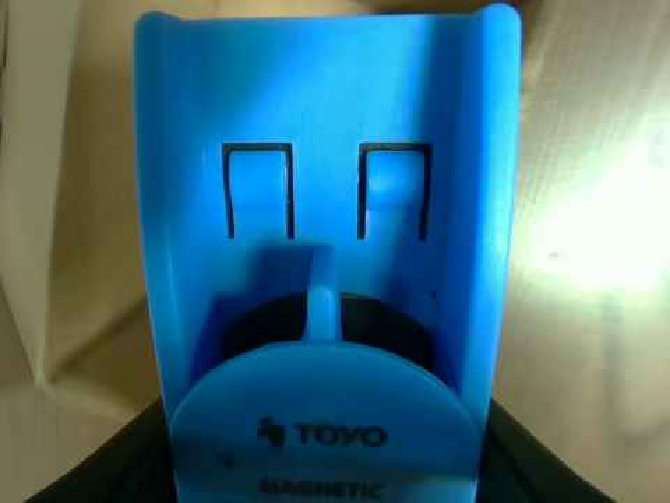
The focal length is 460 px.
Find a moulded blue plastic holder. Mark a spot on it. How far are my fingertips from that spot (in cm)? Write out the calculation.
Where the fingertips would meet: at (311, 412), depth ≈ 9.5 cm
Moulded blue plastic holder: at (327, 126), depth ≈ 7.2 cm
Forward = object depth − fingertip depth = 7.2 − 9.5 = -2.3 cm
Right of the fingertips ≈ 0.3 cm
Down from the fingertips ≈ -5.4 cm
Straight-line distance = √(forward² + right² + down²) = √((-2.3)² + 0.3² + (-5.4)²) = 5.9 cm
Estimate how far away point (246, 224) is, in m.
0.077
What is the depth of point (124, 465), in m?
0.063
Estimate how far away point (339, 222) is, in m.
0.075
